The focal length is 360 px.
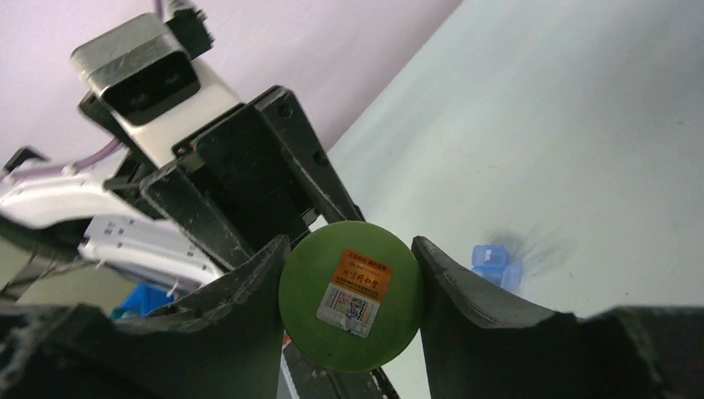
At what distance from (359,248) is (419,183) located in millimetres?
490

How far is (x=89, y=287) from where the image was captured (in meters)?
0.86

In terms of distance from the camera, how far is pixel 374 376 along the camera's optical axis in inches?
18.46

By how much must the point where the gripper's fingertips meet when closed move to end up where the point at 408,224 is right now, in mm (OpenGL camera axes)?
(86, -19, -416)

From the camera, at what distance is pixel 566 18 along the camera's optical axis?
1.889ft

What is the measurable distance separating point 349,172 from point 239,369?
25.88 inches

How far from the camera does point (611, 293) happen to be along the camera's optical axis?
358mm

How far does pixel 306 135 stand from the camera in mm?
200

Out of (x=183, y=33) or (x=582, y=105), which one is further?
(x=582, y=105)

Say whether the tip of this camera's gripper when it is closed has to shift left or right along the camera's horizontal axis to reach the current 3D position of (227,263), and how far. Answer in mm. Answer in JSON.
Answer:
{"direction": "left", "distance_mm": 66}

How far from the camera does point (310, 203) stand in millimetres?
242

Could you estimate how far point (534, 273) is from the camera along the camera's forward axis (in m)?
0.41

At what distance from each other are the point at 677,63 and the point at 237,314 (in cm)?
58.1

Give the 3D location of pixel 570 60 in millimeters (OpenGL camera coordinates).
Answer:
(324, 211, -530)

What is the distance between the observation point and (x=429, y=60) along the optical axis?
75.2 centimetres

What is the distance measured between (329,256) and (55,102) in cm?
71.6

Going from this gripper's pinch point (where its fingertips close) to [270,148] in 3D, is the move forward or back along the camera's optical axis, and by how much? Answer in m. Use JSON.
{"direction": "forward", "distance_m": 0.061}

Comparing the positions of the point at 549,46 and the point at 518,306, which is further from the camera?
the point at 549,46

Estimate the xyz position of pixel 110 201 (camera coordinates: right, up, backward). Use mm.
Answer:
(-230, 0, -332)

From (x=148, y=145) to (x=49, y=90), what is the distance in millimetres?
578

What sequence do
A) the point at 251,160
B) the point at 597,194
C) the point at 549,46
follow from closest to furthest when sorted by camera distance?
1. the point at 251,160
2. the point at 597,194
3. the point at 549,46

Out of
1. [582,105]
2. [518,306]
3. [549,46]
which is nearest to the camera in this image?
[518,306]

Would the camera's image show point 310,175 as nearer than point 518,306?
No

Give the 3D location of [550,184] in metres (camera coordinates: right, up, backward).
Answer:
(0.250, 0.022, -0.454)

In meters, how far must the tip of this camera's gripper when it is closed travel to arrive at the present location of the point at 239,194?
0.09

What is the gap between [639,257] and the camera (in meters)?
0.36

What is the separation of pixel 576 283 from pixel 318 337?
0.37 metres
